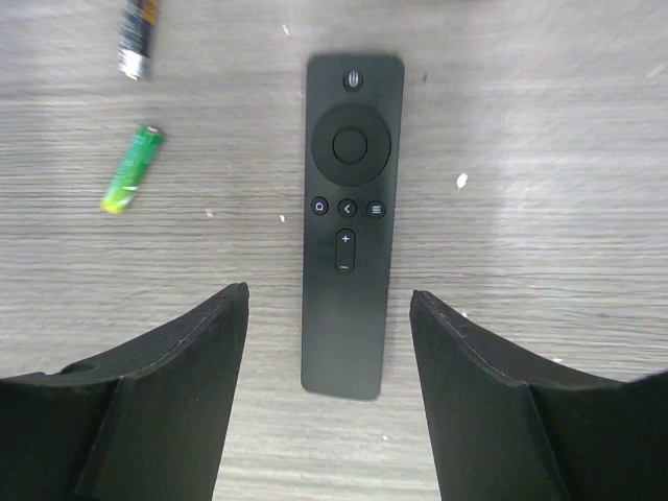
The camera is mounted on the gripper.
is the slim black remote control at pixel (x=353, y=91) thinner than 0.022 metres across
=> No.
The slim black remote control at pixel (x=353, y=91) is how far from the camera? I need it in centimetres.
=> 15.7 centimetres.
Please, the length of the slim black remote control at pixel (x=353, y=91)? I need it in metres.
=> 0.148 metres.
